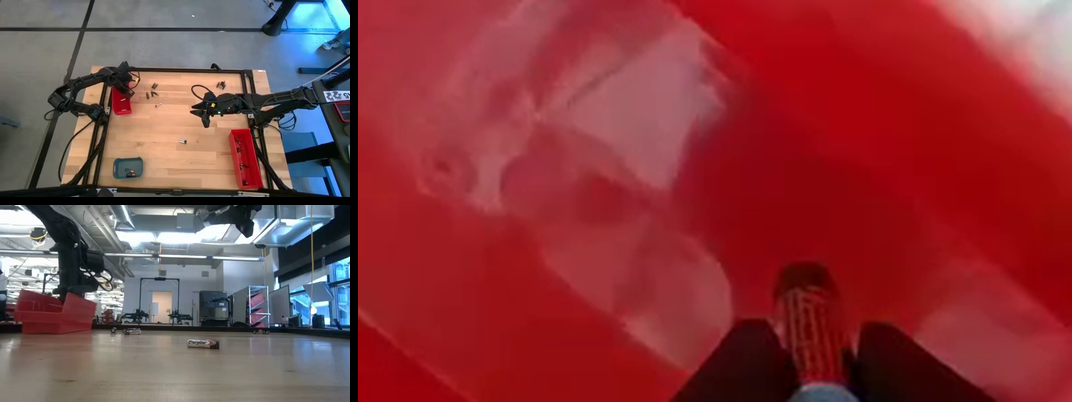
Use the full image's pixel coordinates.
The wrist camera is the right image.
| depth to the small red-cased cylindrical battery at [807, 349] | 10 cm. |
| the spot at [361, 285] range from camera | 15 cm. |
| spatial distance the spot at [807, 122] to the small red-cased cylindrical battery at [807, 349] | 5 cm. |
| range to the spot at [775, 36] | 14 cm. |
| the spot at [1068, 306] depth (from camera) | 14 cm. |
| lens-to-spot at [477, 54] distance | 14 cm. |
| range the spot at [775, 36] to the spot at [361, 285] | 8 cm. |
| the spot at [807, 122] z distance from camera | 14 cm. |
